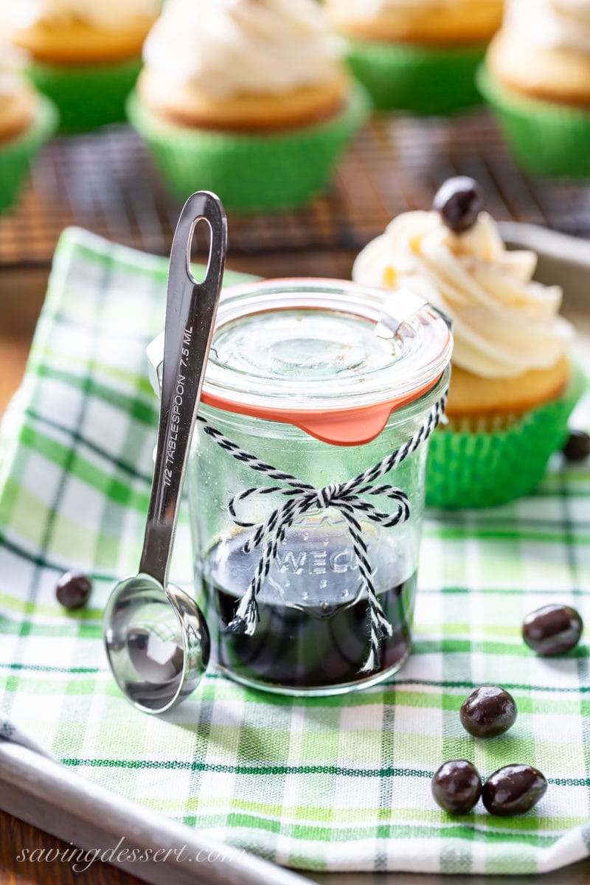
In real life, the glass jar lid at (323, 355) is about 2.6 inches long.
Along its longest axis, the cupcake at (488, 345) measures 3.3 inches.
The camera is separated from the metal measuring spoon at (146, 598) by 15.5 inches.
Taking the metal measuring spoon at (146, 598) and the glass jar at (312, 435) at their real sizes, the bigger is the metal measuring spoon.
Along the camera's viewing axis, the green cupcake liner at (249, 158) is 25.3 inches out.
